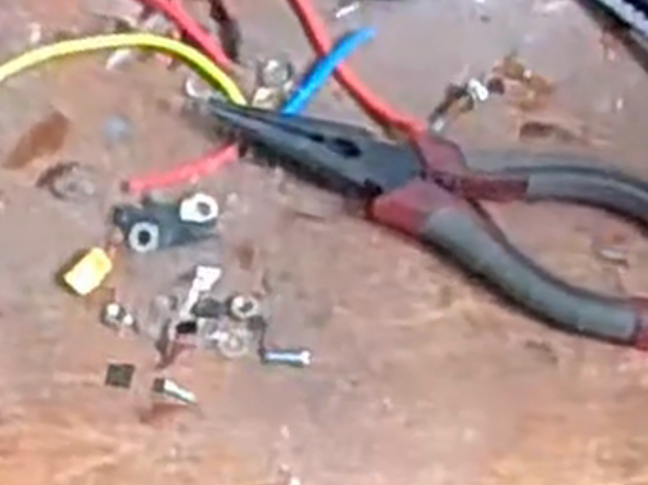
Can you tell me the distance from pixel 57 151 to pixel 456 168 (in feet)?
0.43

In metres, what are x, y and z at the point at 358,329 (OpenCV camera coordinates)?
(0.010, 0.026, 0.397)

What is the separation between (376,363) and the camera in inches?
15.41

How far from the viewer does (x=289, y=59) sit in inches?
17.58

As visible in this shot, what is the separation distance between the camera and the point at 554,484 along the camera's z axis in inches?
14.77

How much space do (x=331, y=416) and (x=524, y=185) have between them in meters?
0.09

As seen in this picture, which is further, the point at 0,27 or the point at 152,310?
the point at 0,27

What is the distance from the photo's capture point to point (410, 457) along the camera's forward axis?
37.9 centimetres

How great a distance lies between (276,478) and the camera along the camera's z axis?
1.246ft

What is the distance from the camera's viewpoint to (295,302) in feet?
1.32

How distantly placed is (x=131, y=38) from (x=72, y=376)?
0.13 m

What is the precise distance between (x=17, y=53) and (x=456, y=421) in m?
0.20

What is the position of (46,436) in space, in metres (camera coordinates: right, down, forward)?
(-0.081, 0.057, 0.387)

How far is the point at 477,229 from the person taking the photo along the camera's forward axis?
1.288 feet

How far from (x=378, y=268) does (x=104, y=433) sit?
0.10m

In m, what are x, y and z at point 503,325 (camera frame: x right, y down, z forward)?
(0.054, 0.025, 0.397)

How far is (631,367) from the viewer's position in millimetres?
387

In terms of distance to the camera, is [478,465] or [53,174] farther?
[53,174]

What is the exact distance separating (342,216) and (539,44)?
92 millimetres

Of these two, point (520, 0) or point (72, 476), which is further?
point (520, 0)

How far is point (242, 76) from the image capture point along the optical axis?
1.456 ft
